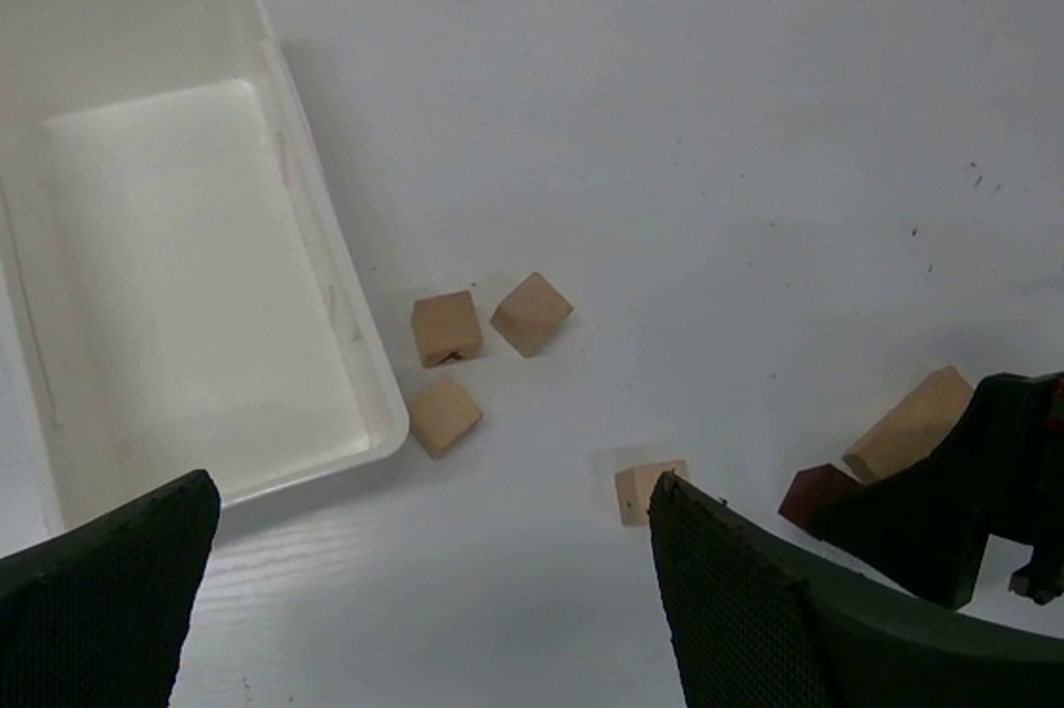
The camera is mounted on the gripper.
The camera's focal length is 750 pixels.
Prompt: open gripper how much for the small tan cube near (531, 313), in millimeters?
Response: about 36 mm

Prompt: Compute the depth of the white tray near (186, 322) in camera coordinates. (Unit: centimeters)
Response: about 39.2 cm

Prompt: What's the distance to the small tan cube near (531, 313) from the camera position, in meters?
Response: about 0.392 m

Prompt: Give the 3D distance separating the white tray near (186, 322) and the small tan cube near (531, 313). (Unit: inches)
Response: about 7.2 in

